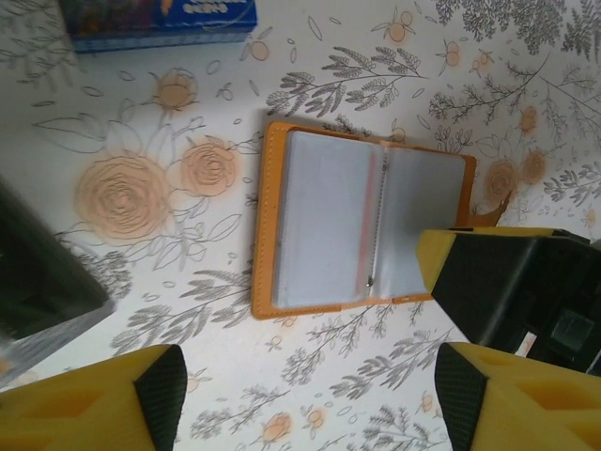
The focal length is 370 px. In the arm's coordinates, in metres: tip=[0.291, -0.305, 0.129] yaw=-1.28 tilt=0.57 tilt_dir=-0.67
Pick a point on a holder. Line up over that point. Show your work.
Holder: at (266, 216)
Going straight down, the gripper lands at: (211, 268)
Gap right in the picture: about 0.029 m
Gap up in the picture: about 0.026 m
Picture right, in the arm's axes = (cos(yaw), sin(yaw)) = (cos(-1.28), sin(-1.28)) = (0.287, -0.958)
Picture up, in the arm's axes = (-sin(yaw), cos(yaw)) = (0.958, 0.287)
Move = gap right * picture right + gap up * picture up = 0.029 * (0.287, -0.958) + 0.026 * (0.958, 0.287) = (0.033, -0.020) m
Goal = tip + move = (0.291, -0.305) + (0.033, -0.020) = (0.324, -0.325) m
Length of the move = sqrt(0.033^2 + (-0.020)^2) = 0.039 m
Lined up already (within 0.02 m)? 0.039 >= 0.02, so no
